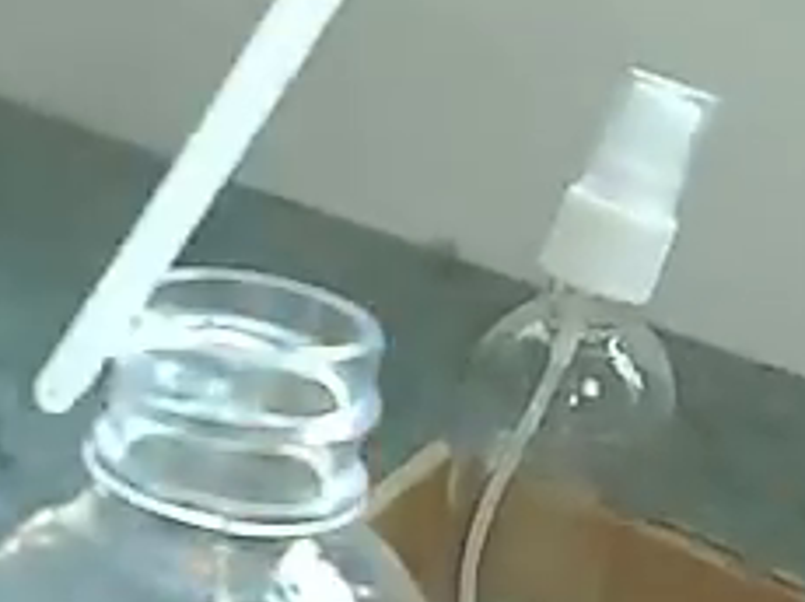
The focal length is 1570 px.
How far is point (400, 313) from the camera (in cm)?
50.5
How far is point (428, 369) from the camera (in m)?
0.48
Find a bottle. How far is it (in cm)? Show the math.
Location: (572, 383)
Opposite edges: (492, 329), (674, 381)
Span in pixels = √((674 - 492)² + (381 - 329)²) = 189 px
Real span ≈ 3.7 cm
Depth = focal length × real span / span in pixels = 1570 × 3.7 / 189 = 30.7 cm
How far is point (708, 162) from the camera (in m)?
0.48
